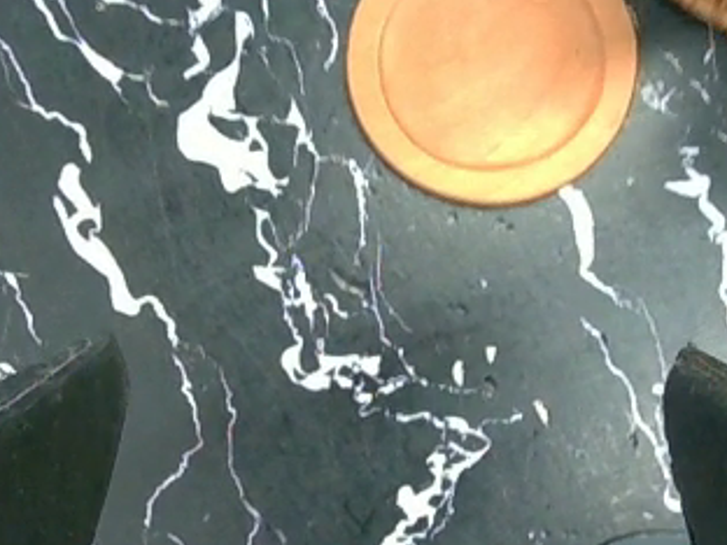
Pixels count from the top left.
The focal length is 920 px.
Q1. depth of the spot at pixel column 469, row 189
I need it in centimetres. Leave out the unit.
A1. 28.5

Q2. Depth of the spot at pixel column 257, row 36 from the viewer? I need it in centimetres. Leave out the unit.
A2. 29.2

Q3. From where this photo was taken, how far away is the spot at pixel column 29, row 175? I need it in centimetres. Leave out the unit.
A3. 29.9

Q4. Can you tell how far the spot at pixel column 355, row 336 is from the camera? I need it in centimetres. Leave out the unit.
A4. 29.1

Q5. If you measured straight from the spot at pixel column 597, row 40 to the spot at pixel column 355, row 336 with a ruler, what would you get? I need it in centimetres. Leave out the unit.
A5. 11.9

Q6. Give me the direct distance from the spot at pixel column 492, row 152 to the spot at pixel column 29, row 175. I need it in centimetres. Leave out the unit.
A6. 14.9

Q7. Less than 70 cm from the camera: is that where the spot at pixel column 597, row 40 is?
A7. yep

